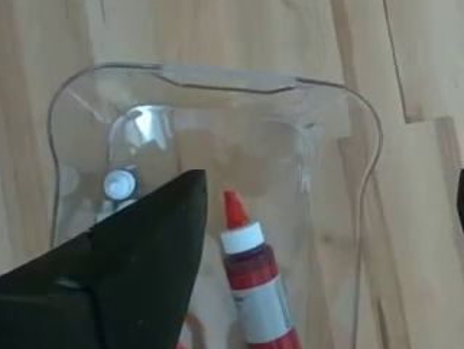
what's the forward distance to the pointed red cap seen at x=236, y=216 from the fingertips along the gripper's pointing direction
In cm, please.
Approximately 17.4 cm.

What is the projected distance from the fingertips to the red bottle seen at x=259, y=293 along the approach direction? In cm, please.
Approx. 14.7 cm.

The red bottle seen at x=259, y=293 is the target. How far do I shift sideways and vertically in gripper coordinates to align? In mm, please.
The alignment correction needed for the red bottle seen at x=259, y=293 in the gripper's own frame is 37 mm to the left and 158 mm down.

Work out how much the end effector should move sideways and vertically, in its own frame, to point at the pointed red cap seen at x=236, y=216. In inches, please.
It's 2.1 in to the left and 4.6 in down in the gripper's frame.

